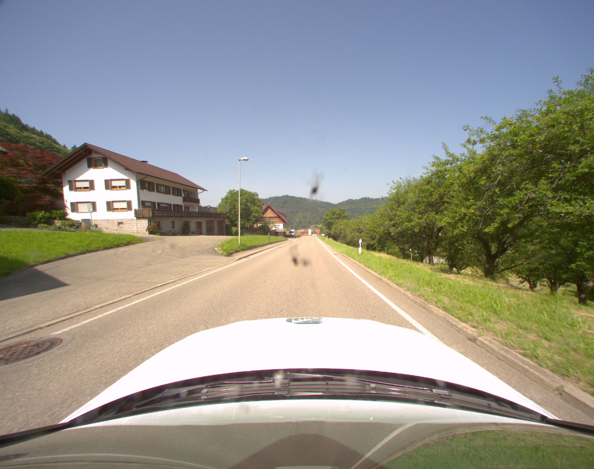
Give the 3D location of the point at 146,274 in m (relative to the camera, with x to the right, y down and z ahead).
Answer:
(-6.17, 1.61, 8.87)

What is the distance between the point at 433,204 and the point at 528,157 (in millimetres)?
5965

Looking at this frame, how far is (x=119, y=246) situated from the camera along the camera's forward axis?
54.3ft

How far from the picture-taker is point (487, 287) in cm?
508

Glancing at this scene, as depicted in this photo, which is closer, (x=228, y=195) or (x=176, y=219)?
(x=176, y=219)

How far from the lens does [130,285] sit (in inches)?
271

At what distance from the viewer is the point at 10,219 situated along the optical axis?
19464mm

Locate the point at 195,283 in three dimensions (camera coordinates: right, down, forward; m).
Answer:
(-3.53, 1.64, 7.39)

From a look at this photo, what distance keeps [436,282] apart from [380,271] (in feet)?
8.30

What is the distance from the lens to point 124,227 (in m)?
28.3

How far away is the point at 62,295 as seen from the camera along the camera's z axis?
5.77 meters

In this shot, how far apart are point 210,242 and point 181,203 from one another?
21935 millimetres

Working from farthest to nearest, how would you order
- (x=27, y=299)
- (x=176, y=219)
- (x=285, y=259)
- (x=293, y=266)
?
(x=176, y=219) > (x=285, y=259) > (x=293, y=266) > (x=27, y=299)

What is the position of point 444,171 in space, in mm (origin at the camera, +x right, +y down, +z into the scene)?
(6176, -2622, 9585)

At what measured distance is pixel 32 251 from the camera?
10565mm

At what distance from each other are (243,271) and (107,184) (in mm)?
29920

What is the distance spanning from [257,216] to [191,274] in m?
44.9

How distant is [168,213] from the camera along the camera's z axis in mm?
31302

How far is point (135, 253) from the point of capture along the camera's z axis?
14.0 meters

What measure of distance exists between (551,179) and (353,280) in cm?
528

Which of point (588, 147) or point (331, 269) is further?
point (331, 269)

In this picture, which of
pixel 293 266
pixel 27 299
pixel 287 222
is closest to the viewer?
pixel 27 299

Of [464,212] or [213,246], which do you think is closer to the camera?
[464,212]
